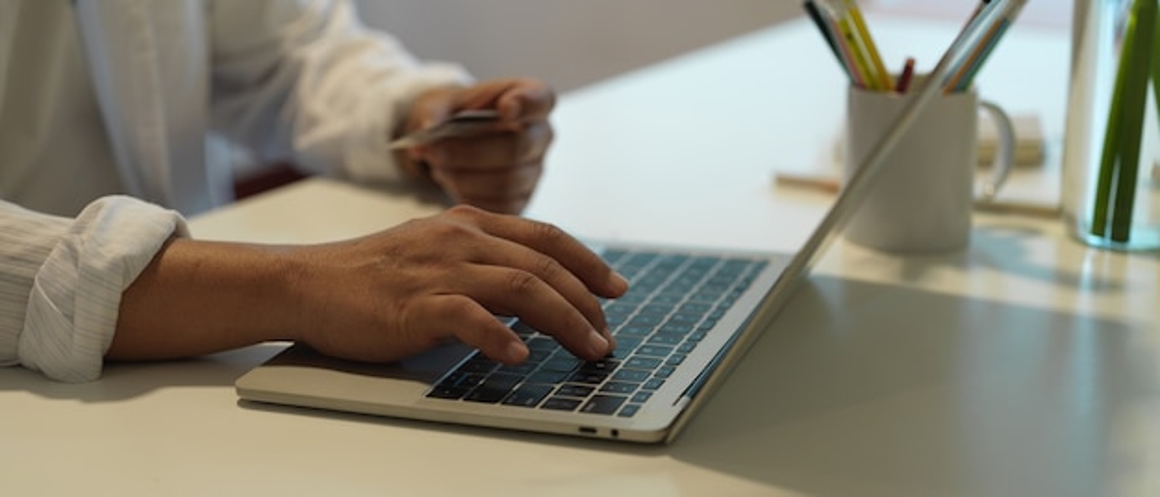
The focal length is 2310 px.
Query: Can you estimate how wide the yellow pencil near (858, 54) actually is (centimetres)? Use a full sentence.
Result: The real width of the yellow pencil near (858, 54) is roughly 0.7 centimetres.
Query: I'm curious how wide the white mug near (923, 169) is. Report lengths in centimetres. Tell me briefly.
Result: The white mug near (923, 169) measures 9.3 centimetres across.
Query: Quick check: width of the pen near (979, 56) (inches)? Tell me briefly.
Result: The true width of the pen near (979, 56) is 0.3 inches.
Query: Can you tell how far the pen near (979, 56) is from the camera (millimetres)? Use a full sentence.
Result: Measured from the camera, the pen near (979, 56) is 1331 millimetres away.
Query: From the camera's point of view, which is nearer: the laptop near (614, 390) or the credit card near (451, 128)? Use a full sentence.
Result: Depth-wise, of the laptop near (614, 390) and the credit card near (451, 128), the nearer is the laptop.
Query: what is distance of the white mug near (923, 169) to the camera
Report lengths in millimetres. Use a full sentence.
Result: Looking through the camera, the white mug near (923, 169) is about 1352 millimetres away.
